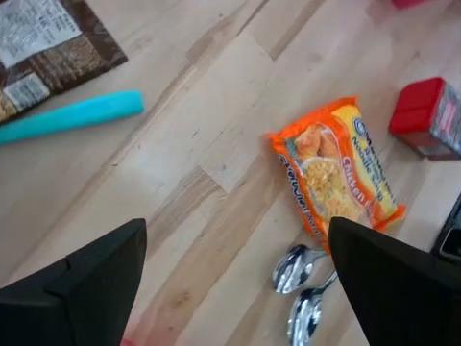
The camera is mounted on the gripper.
<question>From the camera, which is not to the right of the other, the teal-handled spoon located at (x=110, y=107) or the packet located at (x=322, y=147)?</question>
<answer>the teal-handled spoon</answer>
<question>Is the red-lidded tin located at (x=433, y=123) lost if only the left half of the frame is kept?</question>
<answer>yes</answer>
<question>Pulling the red-lidded tin located at (x=433, y=123) toward the side edge of the photo it's closest to: left or right?</question>
<answer>right</answer>
<question>After a horizontal flip (left swapped with right), which half of the image would the teal-handled spoon located at (x=110, y=107) be in, right or left?</question>
<answer>right</answer>
<question>If a hook dragged the packet located at (x=322, y=147) horizontally until it reached the nearer side edge of the picture, would it move left or right?</question>
<answer>right</answer>
